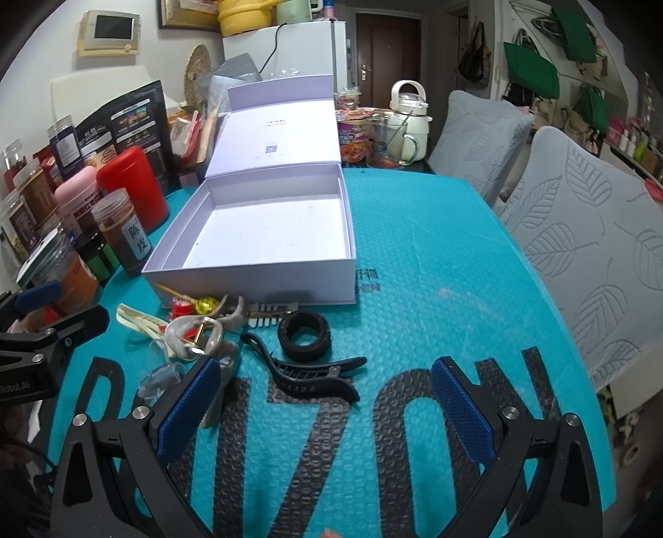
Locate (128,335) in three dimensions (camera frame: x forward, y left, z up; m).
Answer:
(0.228, 0.230, -0.062)

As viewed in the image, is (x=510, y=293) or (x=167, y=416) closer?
(x=167, y=416)

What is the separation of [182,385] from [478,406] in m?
0.108

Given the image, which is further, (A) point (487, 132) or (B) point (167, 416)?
(A) point (487, 132)

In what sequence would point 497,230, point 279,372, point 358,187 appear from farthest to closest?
1. point 358,187
2. point 497,230
3. point 279,372

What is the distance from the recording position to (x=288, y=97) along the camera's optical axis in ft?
1.408

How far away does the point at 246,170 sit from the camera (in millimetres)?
360

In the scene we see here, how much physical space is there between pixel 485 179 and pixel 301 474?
0.736m

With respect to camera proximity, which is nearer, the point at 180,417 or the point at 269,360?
the point at 180,417

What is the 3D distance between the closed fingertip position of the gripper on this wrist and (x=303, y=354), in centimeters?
7.1

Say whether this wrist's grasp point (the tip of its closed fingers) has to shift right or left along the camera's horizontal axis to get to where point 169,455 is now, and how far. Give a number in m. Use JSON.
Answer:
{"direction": "left", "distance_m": 0.051}

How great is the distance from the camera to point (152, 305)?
0.258m

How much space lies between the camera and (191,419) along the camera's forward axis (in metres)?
0.077

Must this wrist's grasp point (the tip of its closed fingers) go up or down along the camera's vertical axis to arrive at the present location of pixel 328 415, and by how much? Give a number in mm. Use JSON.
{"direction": "down", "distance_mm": 66}

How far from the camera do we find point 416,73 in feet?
8.372

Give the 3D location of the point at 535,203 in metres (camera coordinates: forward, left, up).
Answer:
(0.342, -0.396, 0.149)

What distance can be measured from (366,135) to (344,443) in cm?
50.5

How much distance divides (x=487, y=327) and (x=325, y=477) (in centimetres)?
20.4

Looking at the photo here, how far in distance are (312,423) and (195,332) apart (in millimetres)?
115

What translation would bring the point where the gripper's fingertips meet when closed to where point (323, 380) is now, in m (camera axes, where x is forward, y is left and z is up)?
(0.048, 0.003, -0.035)

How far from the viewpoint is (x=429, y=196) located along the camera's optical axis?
0.381 meters

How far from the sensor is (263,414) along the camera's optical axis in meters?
0.179

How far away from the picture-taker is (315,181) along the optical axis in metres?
0.377

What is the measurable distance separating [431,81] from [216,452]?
152.67 inches

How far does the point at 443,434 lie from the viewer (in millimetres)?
158

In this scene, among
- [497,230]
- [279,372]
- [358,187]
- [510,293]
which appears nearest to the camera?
[279,372]

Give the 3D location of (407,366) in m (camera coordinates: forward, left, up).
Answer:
(0.202, -0.070, -0.072)
